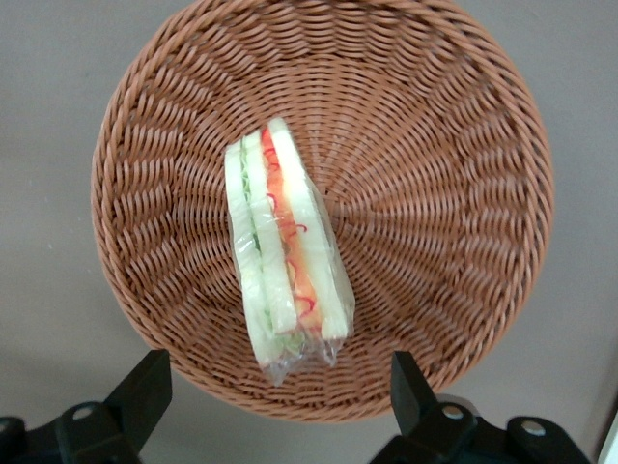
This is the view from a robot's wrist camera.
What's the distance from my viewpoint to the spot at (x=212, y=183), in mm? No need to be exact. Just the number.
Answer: 273
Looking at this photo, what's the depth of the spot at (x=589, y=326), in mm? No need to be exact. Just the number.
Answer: 306
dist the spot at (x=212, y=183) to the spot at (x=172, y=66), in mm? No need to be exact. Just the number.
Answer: 81
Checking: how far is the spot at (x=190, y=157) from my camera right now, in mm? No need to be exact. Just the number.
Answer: 273
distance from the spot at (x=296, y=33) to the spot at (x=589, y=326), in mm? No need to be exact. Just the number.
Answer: 320
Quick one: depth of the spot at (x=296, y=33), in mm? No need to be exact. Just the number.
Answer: 236
